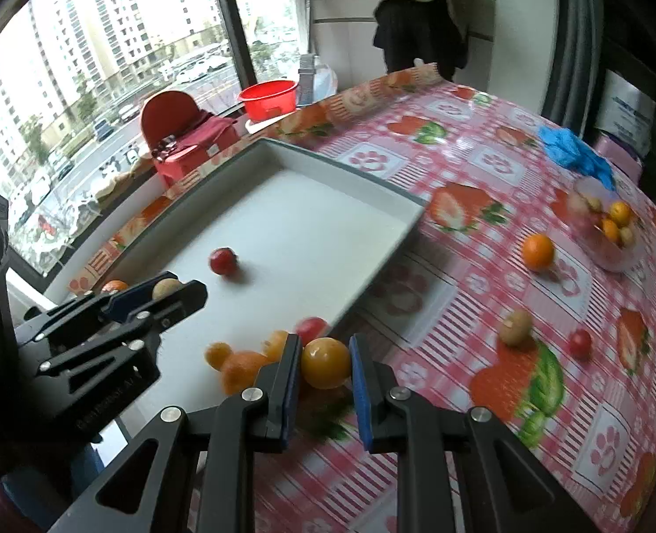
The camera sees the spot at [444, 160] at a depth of 11.5 in.
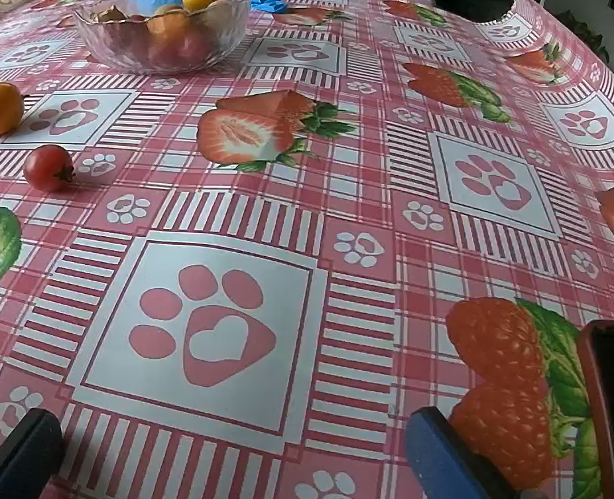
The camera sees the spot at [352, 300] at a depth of 5.5 in.
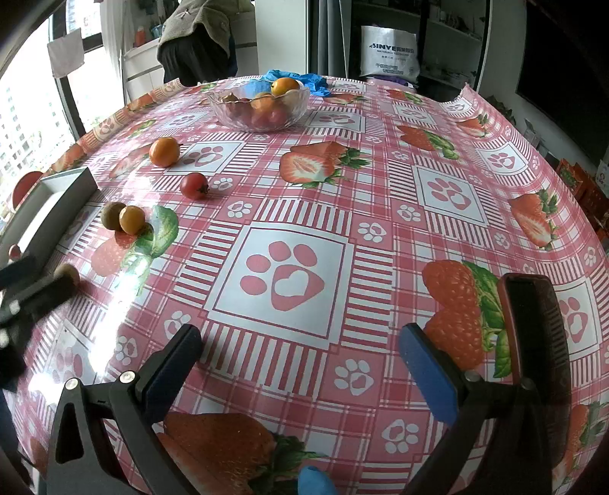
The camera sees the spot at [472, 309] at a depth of 4.5 in.
